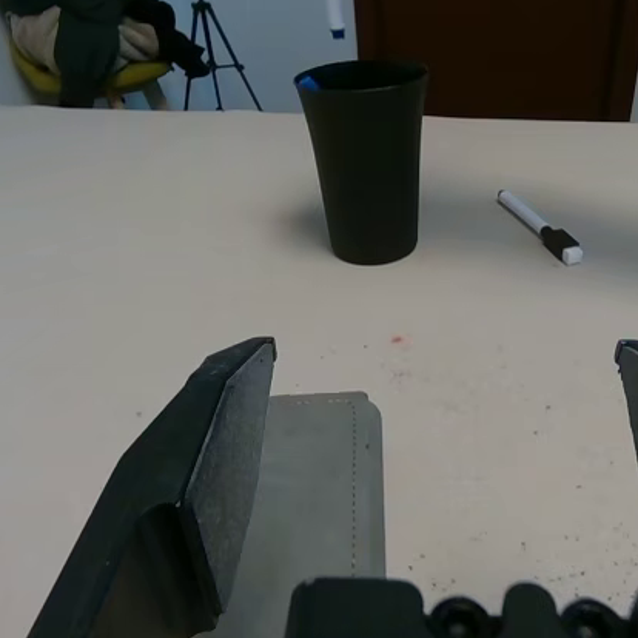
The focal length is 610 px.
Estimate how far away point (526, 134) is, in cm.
60.3
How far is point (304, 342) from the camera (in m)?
0.330
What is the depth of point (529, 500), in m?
0.234
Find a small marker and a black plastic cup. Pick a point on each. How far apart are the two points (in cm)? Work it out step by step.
Small marker: pixel (561, 244), depth ≈ 38.8 cm
Black plastic cup: pixel (362, 105), depth ≈ 33.0 cm
Offset across the image ≈ 14.3 cm
Depth offset = 38.8 - 33.0 = 5.8 cm
Distance = sqrt(offset across the image^2 + depth offset^2) = sqrt(14.3^2 + 5.8^2) = 15.4 cm
